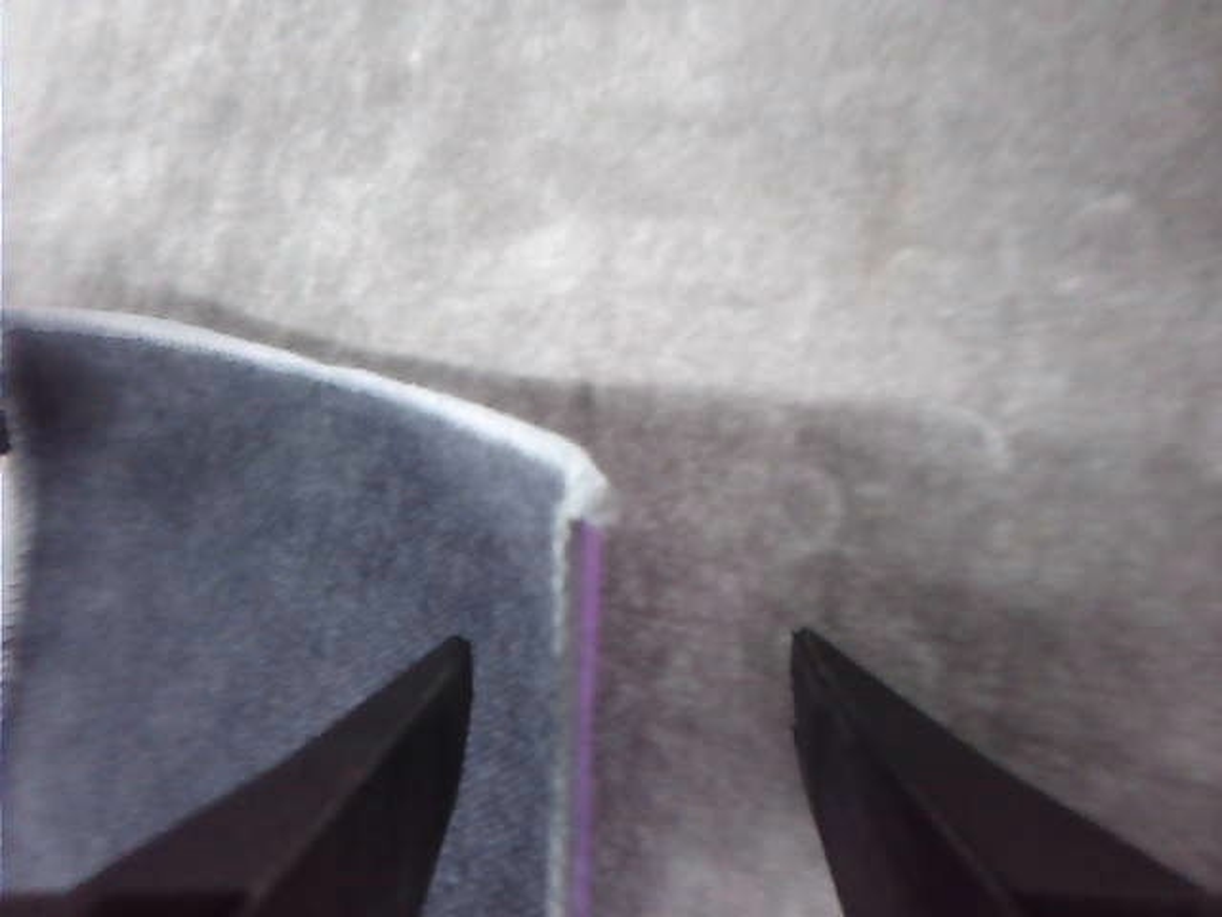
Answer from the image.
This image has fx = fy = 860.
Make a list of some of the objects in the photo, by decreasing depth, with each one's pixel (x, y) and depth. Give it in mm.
gray cloth: [222, 547]; 212 mm
gray cloth: [892, 327]; 131 mm

